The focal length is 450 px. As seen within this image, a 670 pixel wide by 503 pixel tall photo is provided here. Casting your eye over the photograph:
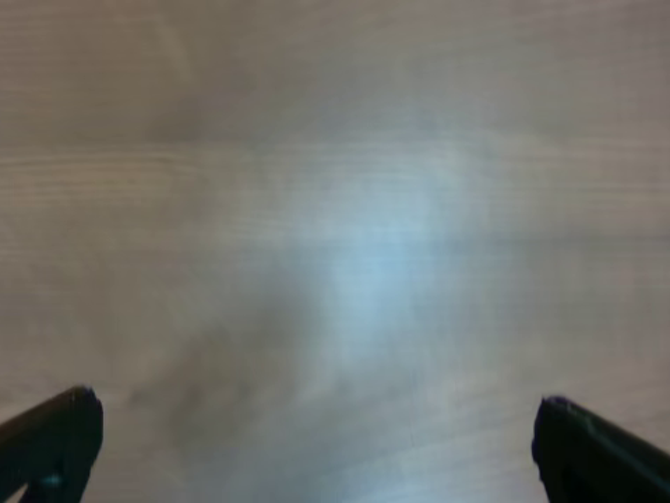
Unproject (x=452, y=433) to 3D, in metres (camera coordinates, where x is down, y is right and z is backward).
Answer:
(0.117, 0.076, -0.293)

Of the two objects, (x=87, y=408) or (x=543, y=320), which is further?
(x=543, y=320)

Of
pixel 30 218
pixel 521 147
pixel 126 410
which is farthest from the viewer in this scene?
pixel 521 147

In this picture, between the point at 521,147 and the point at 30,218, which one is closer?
the point at 30,218

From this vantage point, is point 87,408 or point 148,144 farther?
point 148,144

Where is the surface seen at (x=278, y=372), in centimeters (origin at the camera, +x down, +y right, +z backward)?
(7.9, -3.7, -29.4)

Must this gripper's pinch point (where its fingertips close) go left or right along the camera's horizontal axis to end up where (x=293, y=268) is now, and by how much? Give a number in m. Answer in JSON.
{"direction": "left", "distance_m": 0.024}

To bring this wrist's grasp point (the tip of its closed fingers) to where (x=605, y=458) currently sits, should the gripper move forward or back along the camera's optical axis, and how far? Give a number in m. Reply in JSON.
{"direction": "back", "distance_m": 0.021}

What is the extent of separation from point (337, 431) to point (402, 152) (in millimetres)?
196

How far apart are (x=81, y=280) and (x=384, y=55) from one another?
0.890 feet

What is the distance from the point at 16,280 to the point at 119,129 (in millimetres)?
125

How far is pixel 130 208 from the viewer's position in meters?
0.309

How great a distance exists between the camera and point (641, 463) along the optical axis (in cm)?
6.7

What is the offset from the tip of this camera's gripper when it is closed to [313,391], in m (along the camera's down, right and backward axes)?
(0.057, -0.010, -0.198)

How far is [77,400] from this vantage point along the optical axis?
8.6 cm

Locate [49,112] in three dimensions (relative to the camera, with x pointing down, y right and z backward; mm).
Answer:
(-101, -207, -320)

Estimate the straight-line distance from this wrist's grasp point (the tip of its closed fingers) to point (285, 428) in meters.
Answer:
0.210

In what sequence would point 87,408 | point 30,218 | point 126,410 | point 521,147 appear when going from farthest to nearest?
point 521,147 > point 30,218 > point 126,410 > point 87,408

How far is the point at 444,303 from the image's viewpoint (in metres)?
0.310

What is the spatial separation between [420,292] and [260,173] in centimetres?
13.9

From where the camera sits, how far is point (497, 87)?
345mm

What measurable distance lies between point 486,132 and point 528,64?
0.222ft

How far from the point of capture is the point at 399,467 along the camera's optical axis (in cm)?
28.8

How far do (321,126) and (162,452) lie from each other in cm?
24.3

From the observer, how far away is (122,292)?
29.8cm

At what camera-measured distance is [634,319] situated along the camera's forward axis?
31.6 centimetres

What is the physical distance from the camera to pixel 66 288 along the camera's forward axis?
0.296 metres
